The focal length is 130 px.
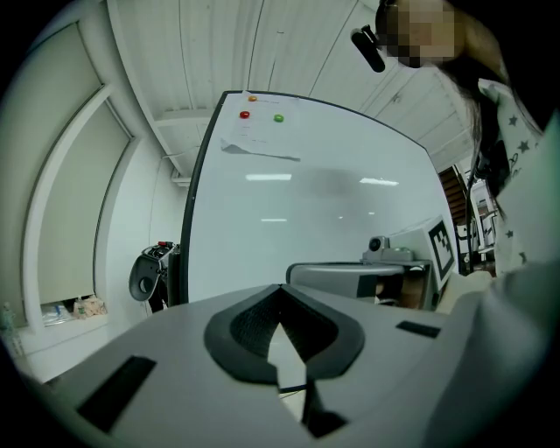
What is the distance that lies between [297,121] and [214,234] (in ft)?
1.325

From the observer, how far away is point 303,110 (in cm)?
37.7

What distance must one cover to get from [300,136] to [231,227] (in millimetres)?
314

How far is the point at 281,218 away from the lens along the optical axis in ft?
0.899

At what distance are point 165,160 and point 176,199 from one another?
0.839 meters

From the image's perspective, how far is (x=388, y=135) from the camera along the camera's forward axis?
45.6cm

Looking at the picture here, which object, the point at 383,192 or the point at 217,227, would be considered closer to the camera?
the point at 217,227

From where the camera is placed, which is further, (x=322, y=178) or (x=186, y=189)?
(x=186, y=189)

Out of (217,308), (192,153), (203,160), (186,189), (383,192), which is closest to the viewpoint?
(217,308)

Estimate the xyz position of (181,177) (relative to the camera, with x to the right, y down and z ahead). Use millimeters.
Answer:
(-2078, -946, 2323)

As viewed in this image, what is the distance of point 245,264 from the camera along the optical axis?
24.2 cm

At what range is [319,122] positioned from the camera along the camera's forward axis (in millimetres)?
372

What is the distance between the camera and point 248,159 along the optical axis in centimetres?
29.4

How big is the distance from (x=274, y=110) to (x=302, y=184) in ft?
0.954

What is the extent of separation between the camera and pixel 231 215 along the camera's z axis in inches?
10.14

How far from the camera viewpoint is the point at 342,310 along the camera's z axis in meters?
0.067

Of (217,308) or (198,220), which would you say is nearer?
(217,308)

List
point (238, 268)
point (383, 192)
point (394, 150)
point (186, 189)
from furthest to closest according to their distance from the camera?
point (186, 189)
point (394, 150)
point (383, 192)
point (238, 268)

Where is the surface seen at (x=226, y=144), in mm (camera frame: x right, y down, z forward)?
(-137, -195, 292)

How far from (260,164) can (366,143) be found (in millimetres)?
399

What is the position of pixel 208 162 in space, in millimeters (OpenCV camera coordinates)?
(-169, -141, 274)

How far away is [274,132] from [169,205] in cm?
276.4

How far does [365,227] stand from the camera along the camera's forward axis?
0.992 feet
